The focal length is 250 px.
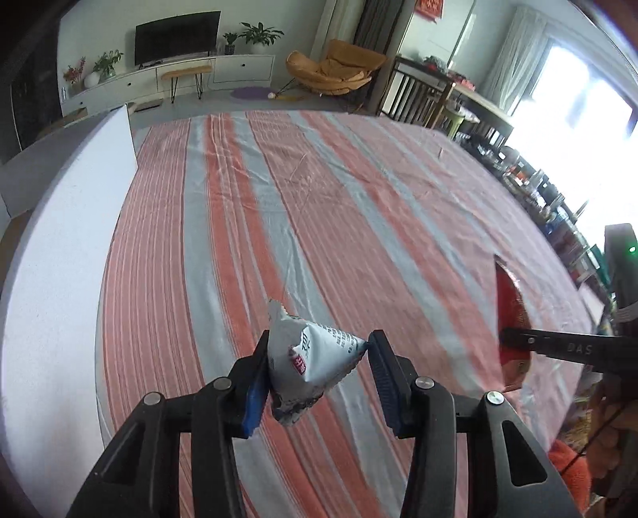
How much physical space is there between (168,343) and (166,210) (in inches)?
5.73

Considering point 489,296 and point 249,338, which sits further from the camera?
point 489,296

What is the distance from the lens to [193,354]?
0.151 meters

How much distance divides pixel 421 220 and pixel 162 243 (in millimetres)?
298

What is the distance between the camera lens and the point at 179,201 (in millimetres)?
226

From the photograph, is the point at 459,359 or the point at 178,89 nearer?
the point at 459,359

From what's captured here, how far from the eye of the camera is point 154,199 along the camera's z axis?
0.221 metres

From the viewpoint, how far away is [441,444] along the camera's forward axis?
0.046 m

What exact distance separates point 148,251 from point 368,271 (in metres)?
0.209

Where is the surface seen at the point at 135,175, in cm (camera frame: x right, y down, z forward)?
(-24.7, -13.0, 23.6)

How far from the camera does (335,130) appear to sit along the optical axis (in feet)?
1.326

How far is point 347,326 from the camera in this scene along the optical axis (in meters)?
0.192

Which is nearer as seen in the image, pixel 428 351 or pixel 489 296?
pixel 428 351

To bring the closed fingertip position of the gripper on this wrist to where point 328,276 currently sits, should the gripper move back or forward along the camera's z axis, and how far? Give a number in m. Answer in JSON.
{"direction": "forward", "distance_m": 0.085}

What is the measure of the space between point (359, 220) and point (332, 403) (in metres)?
0.190

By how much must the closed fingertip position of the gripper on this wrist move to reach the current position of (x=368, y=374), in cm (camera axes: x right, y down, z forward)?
(3.5, 4.1, 4.2)

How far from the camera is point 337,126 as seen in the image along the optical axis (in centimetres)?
42.1

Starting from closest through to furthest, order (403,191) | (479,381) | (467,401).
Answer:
(467,401) < (479,381) < (403,191)

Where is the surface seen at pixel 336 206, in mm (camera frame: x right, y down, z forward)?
(16, -76, 271)

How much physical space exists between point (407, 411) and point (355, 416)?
10.5 cm

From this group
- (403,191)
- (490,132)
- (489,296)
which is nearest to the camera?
(489,296)

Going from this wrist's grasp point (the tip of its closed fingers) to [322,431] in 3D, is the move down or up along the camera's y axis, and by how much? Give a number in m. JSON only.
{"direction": "down", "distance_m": 0.072}

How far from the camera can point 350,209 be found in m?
0.274

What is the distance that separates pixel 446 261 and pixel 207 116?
0.470 metres

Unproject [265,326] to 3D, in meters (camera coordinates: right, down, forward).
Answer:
(-0.042, 0.039, 0.176)

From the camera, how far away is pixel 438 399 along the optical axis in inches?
2.47

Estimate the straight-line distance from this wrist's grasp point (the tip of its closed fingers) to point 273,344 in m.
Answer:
0.044
